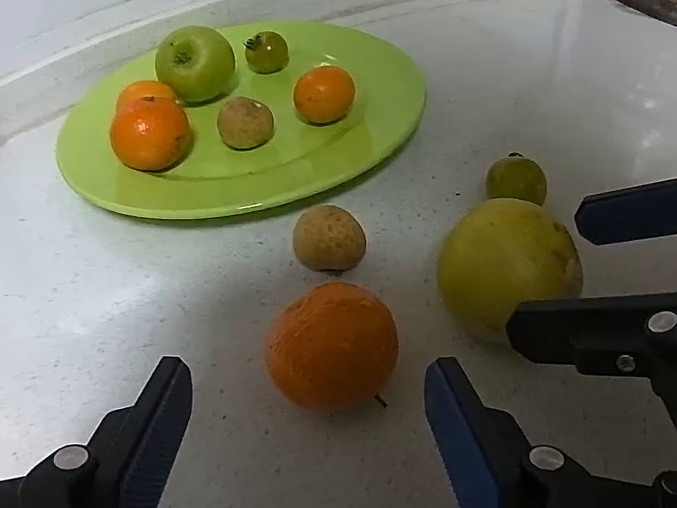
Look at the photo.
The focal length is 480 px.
Suppose a pointer is wrongly resting on the large orange located at (x=332, y=348) instead of the green apple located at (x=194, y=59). To fix it, should it slide left or right in the picture? -> Left
If you counted objects on each side of the photo's vertical midline, which side's count, right or left, would include the green apple? -> Left
Does the large orange located at (x=332, y=348) fall short of being as close to the camera as the green apple? -> No
If the photo were read like a map with north at the top, which of the green apple or the large orange located at (x=332, y=348) would be further south? -> The large orange
In a depth image where larger numbers mean farther from the camera, which would have the smaller value, the large orange located at (x=332, y=348) or the green apple? -> The large orange
